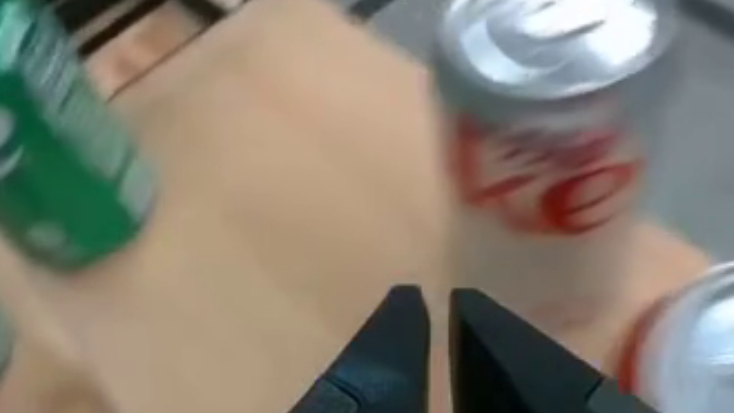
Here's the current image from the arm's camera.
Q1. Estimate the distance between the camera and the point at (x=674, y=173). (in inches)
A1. Approximately 56.0 inches.

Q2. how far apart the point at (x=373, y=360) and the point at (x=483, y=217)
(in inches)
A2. Approximately 5.4 inches.

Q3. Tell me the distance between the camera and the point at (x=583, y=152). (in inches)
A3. Approximately 6.9 inches.

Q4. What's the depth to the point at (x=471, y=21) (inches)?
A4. Approximately 7.3 inches.

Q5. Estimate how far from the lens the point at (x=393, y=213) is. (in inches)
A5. Approximately 11.9 inches.

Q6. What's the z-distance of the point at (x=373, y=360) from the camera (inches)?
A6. Approximately 3.1 inches.

